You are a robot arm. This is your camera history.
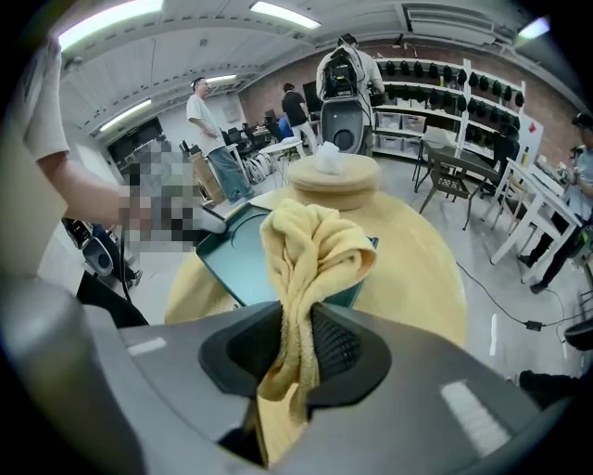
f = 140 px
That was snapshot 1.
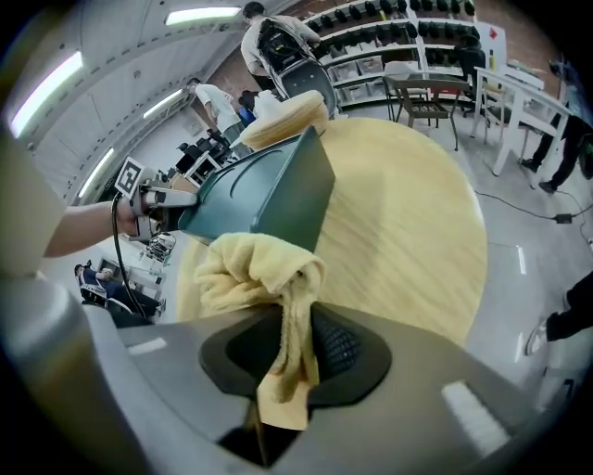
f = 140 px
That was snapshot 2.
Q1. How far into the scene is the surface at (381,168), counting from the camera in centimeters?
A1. 16.6 cm

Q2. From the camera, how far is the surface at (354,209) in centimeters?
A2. 15.8 cm

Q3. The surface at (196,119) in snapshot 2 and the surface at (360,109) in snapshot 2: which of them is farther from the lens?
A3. The surface at (196,119) in snapshot 2

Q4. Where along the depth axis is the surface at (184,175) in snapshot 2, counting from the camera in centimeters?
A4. 178.3 cm

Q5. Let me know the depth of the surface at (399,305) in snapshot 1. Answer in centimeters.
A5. 15.5 cm

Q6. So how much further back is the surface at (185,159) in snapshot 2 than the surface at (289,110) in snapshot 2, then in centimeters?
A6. 158.9 cm

